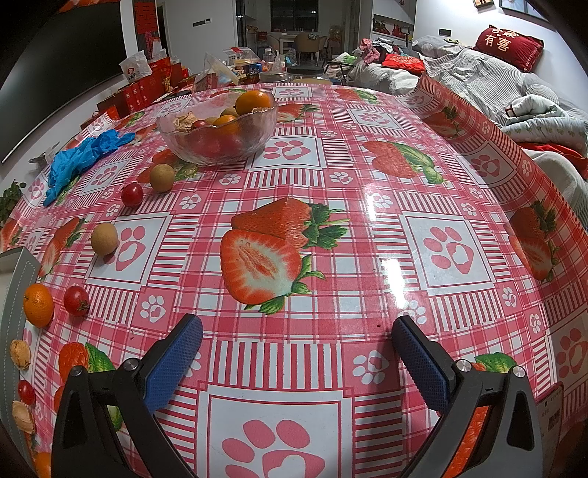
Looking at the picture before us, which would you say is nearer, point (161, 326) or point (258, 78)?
point (161, 326)

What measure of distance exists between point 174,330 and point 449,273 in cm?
16.8

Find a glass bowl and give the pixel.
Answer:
(221,128)

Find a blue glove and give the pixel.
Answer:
(79, 157)

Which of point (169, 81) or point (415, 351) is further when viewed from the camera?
point (169, 81)

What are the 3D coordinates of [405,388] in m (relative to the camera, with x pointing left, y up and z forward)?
(-0.056, -0.070, 0.091)

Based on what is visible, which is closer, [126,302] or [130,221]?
[126,302]

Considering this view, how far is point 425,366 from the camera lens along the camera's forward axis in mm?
71

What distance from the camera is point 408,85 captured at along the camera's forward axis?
106.2 cm

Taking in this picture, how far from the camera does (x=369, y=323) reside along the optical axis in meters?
0.113

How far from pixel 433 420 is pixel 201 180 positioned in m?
0.247

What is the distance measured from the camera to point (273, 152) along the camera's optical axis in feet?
0.698

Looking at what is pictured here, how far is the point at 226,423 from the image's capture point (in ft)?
0.268

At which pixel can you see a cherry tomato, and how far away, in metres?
[132,194], 0.159 metres

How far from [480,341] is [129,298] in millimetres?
230

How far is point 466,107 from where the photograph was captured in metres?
0.222

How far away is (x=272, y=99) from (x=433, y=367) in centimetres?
25.7

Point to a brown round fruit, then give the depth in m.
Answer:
[162, 178], 0.168 m

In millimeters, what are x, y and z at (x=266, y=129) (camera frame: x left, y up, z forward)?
(27, 112, 186)

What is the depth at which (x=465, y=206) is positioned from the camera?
0.563ft

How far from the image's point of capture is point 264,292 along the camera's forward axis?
4.91 inches
